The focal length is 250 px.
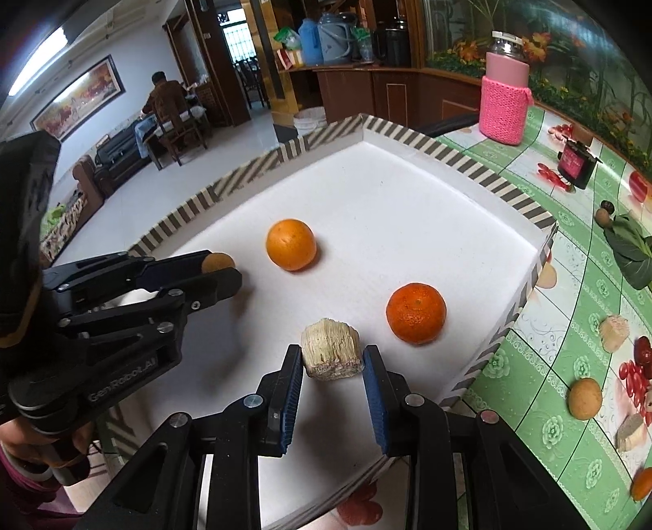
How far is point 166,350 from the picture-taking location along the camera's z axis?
0.083 metres

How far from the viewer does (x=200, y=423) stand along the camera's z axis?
0.068 metres

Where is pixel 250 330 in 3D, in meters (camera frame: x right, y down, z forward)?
(-0.049, 0.025, 0.152)

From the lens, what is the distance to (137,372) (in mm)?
69

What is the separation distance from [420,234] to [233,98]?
366.3 cm

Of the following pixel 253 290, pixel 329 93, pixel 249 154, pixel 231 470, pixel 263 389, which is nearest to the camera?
pixel 231 470

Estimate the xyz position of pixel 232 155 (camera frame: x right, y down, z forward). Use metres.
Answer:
(-0.942, -1.326, 2.104)

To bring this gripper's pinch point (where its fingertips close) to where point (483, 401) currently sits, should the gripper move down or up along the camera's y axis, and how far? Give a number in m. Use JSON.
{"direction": "down", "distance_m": 0.026}

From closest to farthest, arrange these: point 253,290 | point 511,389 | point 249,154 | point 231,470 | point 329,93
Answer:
1. point 231,470
2. point 511,389
3. point 253,290
4. point 329,93
5. point 249,154

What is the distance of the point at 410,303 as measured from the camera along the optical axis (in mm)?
122

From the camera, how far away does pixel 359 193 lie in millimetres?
204

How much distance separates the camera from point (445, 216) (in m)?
0.181

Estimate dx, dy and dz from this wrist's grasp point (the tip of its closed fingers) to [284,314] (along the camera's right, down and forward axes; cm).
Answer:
(-2.8, -2.1, 2.5)

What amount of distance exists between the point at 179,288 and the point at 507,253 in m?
0.222

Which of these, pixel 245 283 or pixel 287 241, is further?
pixel 245 283

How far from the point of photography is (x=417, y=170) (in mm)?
214

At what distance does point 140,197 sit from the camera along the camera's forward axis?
7.019 feet

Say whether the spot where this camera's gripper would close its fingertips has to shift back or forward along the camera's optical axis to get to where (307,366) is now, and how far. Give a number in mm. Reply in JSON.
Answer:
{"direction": "back", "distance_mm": 20}

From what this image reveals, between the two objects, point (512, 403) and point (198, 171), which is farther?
point (198, 171)

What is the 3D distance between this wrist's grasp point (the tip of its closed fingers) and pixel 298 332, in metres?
0.028

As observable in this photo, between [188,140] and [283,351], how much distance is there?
11.219ft

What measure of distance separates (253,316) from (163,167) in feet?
11.669

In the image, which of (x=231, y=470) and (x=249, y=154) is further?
(x=249, y=154)

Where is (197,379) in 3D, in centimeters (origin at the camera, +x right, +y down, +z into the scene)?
(-8.3, 5.7, 13.8)

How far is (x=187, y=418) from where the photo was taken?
0.065 metres

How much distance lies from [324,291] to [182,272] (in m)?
0.093

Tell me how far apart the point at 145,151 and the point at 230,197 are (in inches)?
142.36
